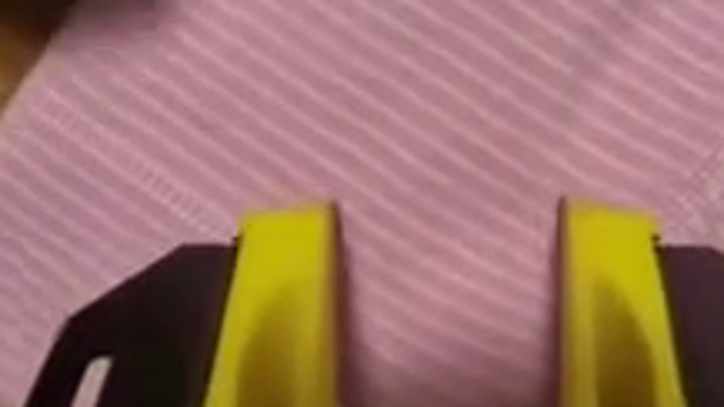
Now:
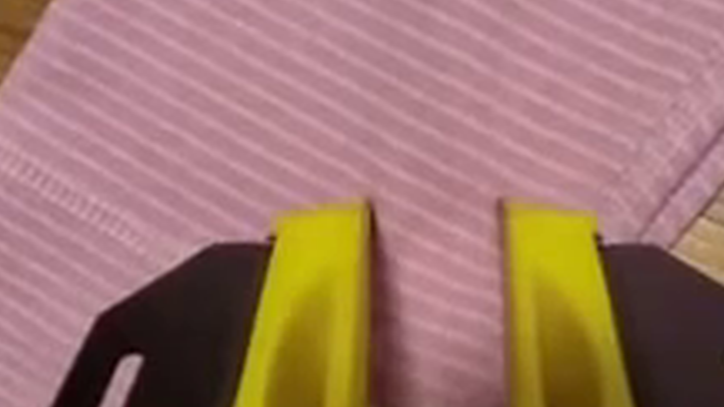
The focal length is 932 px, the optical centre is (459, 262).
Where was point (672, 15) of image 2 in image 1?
out of view
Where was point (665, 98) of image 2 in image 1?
[723, 92]
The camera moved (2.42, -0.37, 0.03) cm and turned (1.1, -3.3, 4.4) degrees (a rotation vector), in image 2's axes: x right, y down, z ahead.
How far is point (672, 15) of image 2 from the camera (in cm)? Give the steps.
Same point in image 1: out of view, so can't triangulate
Depth ≈ 21.0 cm
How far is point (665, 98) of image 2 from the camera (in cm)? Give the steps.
Same point in image 1: (723, 92)
Lens distortion: too large to triangulate
Depth ≈ 21.1 cm
